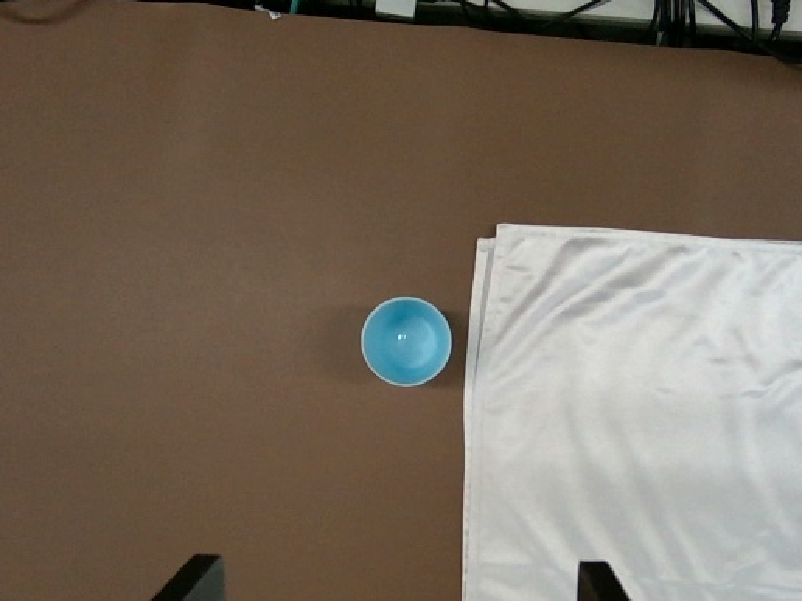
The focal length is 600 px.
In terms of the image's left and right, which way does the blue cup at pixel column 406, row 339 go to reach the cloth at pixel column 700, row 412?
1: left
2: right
2: right
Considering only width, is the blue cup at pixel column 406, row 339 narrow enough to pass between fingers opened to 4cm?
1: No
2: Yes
1: No
